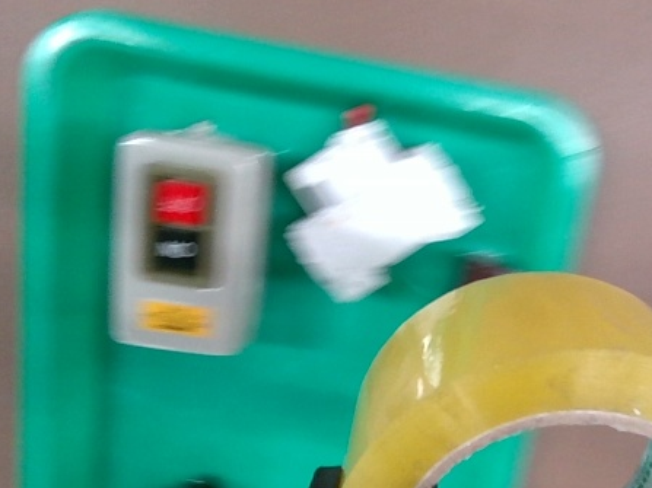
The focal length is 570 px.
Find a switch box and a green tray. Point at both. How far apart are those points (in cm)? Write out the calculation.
Switch box: pixel (191, 195), depth ≈ 24.1 cm
Green tray: pixel (123, 421), depth ≈ 32.3 cm
Offset across the image ≈ 13.7 cm
Depth offset = 32.3 - 24.1 = 8.2 cm
Distance = √(offset across the image² + depth offset²) = √(13.7² + 8.2²) = 16.0 cm
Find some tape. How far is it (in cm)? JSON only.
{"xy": [518, 353], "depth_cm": 11.4}
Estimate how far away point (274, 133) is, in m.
0.285
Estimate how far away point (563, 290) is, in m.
0.139
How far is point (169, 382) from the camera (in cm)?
31.8
